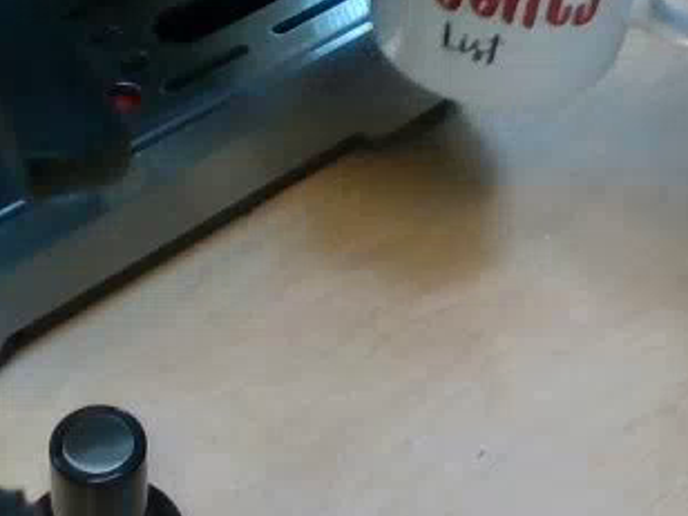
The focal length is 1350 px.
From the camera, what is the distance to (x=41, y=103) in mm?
256

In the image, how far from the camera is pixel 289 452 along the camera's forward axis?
0.438 m

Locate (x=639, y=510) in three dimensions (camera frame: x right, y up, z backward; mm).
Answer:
(97, -83, -441)

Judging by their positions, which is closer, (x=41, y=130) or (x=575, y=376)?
(x=41, y=130)

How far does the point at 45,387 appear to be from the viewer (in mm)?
442

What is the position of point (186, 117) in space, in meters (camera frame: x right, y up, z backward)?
(-0.052, 0.047, -0.452)

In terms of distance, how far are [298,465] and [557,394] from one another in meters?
0.096

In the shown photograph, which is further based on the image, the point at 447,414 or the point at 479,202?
the point at 479,202

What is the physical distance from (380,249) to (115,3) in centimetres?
12.8

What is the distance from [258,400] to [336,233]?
8.0 centimetres

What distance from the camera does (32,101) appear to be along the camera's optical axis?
256 millimetres

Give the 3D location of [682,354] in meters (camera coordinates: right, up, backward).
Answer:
(0.123, -0.035, -0.485)

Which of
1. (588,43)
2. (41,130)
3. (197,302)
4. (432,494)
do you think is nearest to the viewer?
(41,130)

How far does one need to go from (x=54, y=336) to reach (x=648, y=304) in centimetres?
21.3

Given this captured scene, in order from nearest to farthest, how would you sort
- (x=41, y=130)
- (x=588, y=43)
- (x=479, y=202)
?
(x=41, y=130), (x=588, y=43), (x=479, y=202)

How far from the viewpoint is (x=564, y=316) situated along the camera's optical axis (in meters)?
0.489

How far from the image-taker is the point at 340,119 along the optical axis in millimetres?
491

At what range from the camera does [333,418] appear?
449 mm

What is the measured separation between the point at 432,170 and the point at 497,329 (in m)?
0.077

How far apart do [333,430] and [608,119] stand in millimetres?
197

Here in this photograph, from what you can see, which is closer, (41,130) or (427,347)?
(41,130)

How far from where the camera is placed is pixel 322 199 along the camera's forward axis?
509 mm

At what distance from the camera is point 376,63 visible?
490 mm
